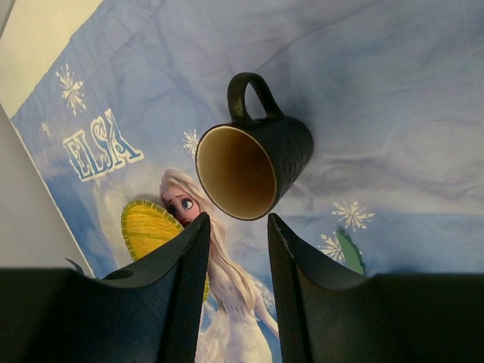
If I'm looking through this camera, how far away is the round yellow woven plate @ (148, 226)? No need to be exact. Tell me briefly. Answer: Its depth is about 435 millimetres.
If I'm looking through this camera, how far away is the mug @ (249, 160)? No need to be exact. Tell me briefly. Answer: Its depth is about 250 millimetres.
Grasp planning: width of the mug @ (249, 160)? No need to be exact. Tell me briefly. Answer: About 64 millimetres across.
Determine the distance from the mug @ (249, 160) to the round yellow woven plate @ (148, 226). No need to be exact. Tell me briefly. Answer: roughly 249 millimetres
